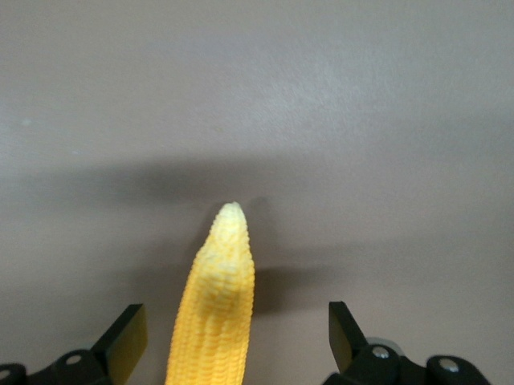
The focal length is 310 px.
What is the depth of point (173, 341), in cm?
17.2
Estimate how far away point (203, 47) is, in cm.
18.2
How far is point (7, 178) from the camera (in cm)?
19.3
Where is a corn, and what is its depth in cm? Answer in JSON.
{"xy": [211, 332], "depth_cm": 15.9}
